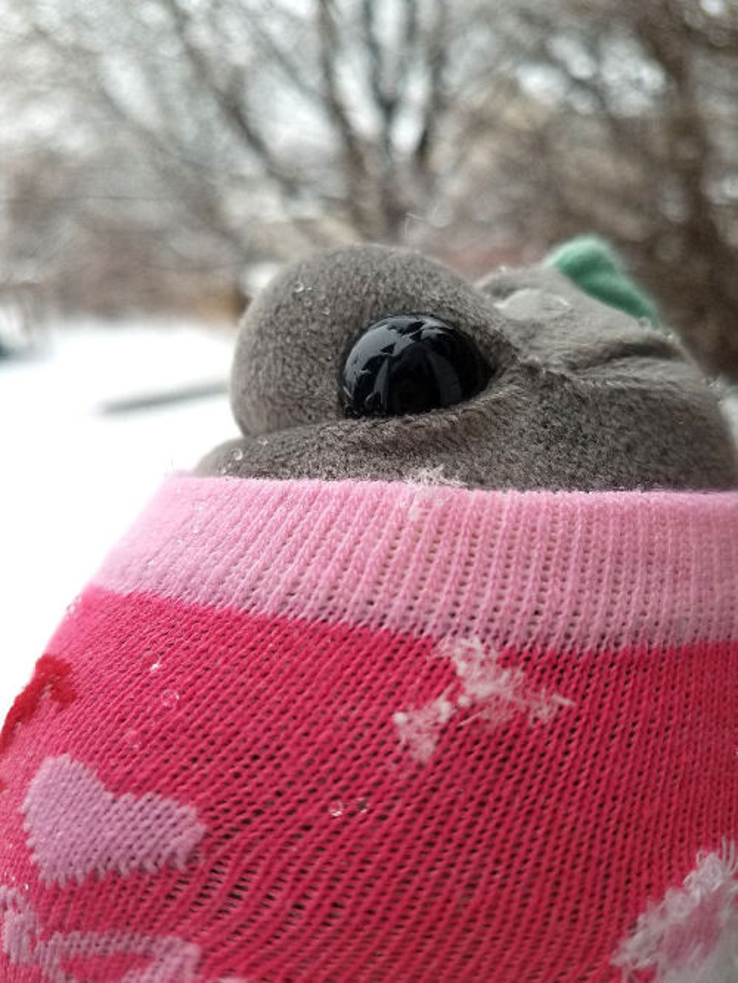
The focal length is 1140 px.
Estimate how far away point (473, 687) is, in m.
0.099
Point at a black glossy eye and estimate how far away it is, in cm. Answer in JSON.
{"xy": [411, 368], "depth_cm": 11.1}
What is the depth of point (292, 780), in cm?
9.7
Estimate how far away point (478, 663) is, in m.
0.100
